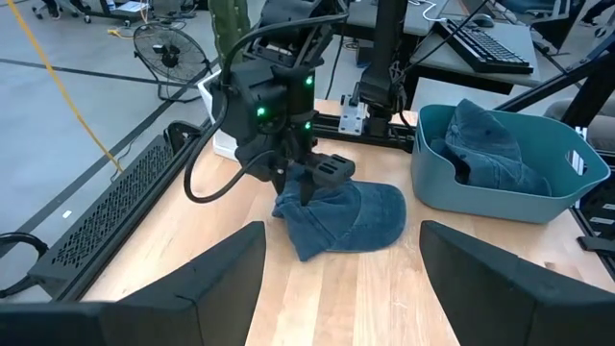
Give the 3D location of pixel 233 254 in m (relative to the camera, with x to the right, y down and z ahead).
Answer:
(-0.020, 0.020, 0.080)

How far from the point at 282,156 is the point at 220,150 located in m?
0.280

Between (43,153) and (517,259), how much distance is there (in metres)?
2.639

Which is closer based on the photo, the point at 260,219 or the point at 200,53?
the point at 260,219

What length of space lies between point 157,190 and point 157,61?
240.0 cm

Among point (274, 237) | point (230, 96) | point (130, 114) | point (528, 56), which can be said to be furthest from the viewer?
point (130, 114)

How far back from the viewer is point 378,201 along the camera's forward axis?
19.69 inches

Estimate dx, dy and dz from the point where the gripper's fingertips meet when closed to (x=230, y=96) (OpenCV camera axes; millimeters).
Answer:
(-94, -103, 216)

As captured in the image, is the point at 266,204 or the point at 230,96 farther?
the point at 266,204

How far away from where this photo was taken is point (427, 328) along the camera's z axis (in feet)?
1.281

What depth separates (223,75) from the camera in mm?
312

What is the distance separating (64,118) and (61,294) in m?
2.549

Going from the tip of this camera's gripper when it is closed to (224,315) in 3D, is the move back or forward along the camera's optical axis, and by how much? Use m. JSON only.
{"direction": "back", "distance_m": 0.039}

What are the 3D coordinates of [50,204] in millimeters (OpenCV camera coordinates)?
(-1418, 152, 1680)

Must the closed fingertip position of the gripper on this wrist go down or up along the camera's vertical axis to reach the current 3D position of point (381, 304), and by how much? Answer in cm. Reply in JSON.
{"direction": "down", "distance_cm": 15.1}

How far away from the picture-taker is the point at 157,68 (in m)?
2.543

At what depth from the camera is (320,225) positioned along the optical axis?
1.520 ft

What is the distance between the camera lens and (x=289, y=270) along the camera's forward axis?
1.452ft

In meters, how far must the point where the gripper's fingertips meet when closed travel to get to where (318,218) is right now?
0.356

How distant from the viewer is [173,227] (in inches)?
19.28

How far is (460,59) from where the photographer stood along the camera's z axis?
961 mm

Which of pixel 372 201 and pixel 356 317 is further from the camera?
pixel 372 201

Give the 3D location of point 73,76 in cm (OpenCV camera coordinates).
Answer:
(-218.7, -92.5, 284.4)

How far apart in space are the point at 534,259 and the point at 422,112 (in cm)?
30.9

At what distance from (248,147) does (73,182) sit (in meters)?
1.962

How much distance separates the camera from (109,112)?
240.7cm

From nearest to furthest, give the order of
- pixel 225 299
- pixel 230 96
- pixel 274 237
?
pixel 225 299, pixel 230 96, pixel 274 237
